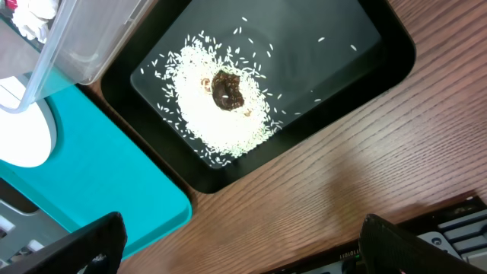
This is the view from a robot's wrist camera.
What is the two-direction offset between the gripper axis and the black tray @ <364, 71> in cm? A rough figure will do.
About 12 centimetres right and 3 centimetres up.
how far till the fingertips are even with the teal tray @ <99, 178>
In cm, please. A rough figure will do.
Around 27 centimetres forward.
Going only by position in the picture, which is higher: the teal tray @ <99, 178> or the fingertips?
In the picture, the teal tray @ <99, 178> appears higher than the fingertips.
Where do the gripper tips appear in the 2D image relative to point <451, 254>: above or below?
In the 2D image, the gripper tips are above point <451, 254>.
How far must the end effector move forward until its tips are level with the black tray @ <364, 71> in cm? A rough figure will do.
Estimated 17 centimetres.
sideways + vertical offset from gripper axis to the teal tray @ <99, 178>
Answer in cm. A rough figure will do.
Move the gripper 24 centimetres left and 16 centimetres down.
